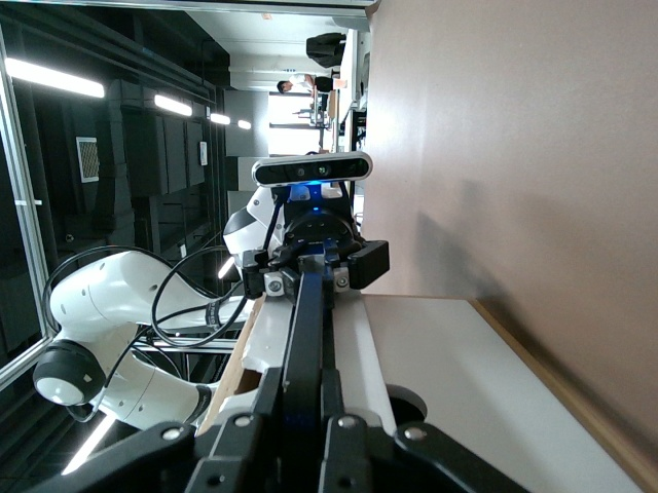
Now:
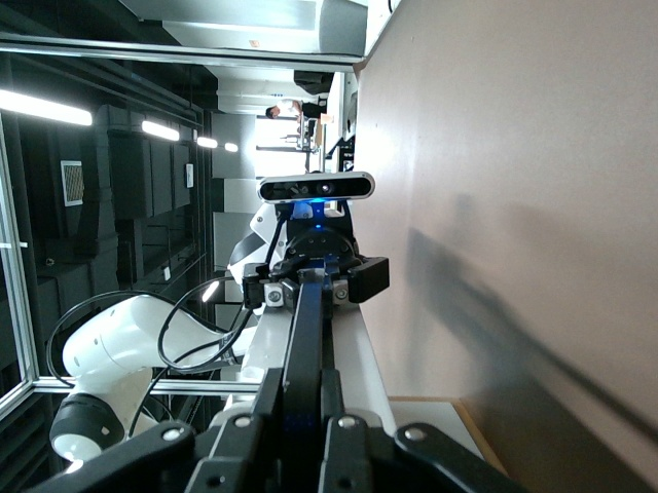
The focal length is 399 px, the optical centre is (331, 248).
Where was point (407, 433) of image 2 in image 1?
on the gripper
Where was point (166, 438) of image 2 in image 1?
on the gripper
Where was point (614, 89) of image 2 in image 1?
out of view
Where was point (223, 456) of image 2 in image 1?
on the gripper
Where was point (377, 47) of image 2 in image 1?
out of view
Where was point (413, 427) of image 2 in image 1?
on the gripper
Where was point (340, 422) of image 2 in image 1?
on the gripper
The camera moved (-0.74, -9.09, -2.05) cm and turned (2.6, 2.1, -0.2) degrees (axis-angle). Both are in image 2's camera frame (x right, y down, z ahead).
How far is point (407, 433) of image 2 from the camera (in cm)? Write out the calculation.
Same point in image 1: it moves with the camera, so can't triangulate
Depth ≈ 11.0 cm
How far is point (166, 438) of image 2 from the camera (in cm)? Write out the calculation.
Same point in image 1: it moves with the camera, so can't triangulate
Depth ≈ 10.7 cm
